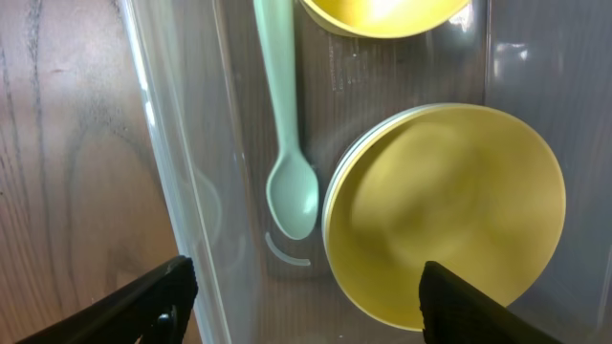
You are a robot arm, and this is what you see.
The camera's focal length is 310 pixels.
Quick check: fingertips to the pale green spoon at 292,186, along the approach axis, how far (cm)?
Answer: 10.5
Quick check: fingertips to the round yellow bowl at 366,18, along the approach axis, how far (cm)?
Answer: 12.6
Quick check: fingertips to the container at 514,55, along the approach axis, how far (cm)?
Answer: 13.6
Within 1 centimeter, is the end effector aimed at the pale green spoon at 292,186? Return a boolean.
Answer: false
Up or down relative to the camera picture to get the arm pointing at the round yellow bowl at 366,18?
Answer: up
image from the wrist: is it up or down to get on the container at 514,55
Answer: up
